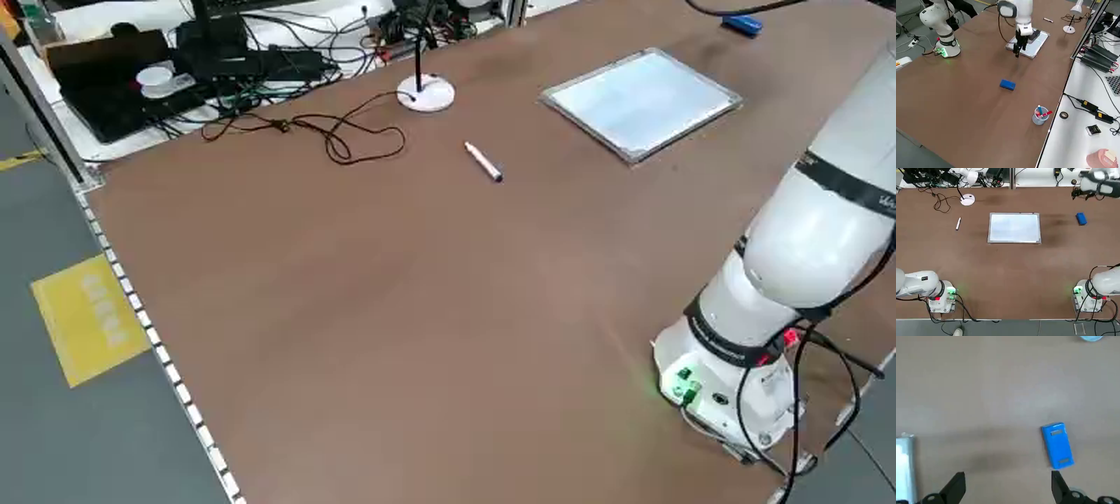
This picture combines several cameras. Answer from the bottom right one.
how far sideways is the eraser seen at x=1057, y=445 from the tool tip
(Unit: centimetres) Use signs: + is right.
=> 10.7
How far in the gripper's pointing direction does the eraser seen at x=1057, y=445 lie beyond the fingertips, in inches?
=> 8.1
